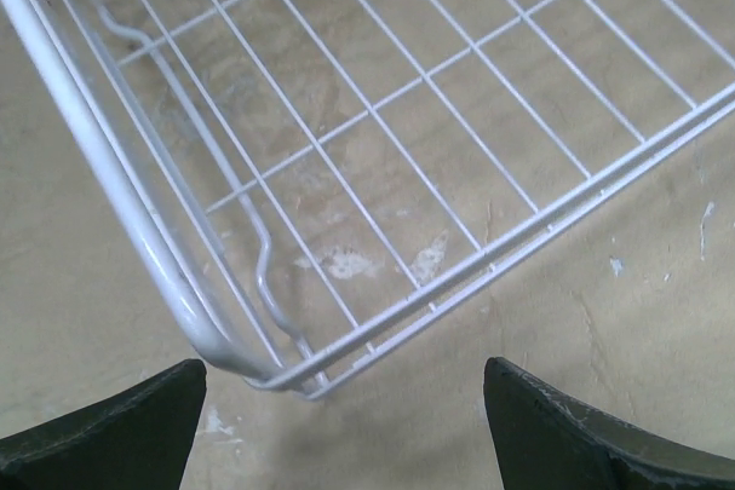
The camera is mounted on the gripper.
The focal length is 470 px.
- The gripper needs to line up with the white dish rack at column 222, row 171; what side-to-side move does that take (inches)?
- left: 2.6 in
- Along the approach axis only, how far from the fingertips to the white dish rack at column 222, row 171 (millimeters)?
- roughly 124 mm
